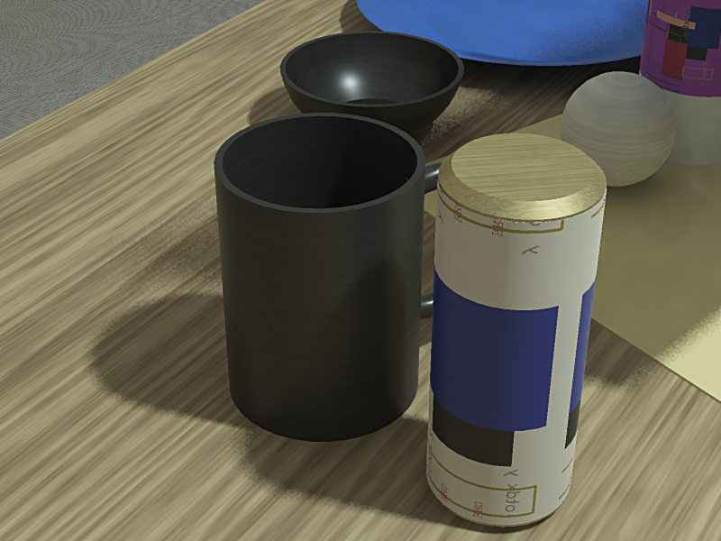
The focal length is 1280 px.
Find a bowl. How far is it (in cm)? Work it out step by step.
Position in the image: (374, 77)
Endpoints: (283, 59), (455, 93)
Span in the image = √((455 − 283)² + (93 − 59)²) = 175 px
Actual span ≈ 10.0 cm
Distance from the camera = focal length × actual span ÷ span in the image = 1280 × 10.0 ÷ 175 = 73.1 cm
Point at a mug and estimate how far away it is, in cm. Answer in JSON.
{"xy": [323, 272], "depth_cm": 45.1}
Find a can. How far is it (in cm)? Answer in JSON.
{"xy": [510, 324], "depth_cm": 40.2}
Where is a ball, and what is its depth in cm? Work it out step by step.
Position in the image: (620, 125)
Endpoints: (581, 85), (661, 164)
Span in the image = √((661 − 581)² + (164 − 85)²) = 112 px
Actual span ≈ 5.6 cm
Distance from the camera = focal length × actual span ÷ span in the image = 1280 × 5.6 ÷ 112 = 64.0 cm
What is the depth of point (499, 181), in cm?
39.2
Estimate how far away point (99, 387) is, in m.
0.522
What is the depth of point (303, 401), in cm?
48.4
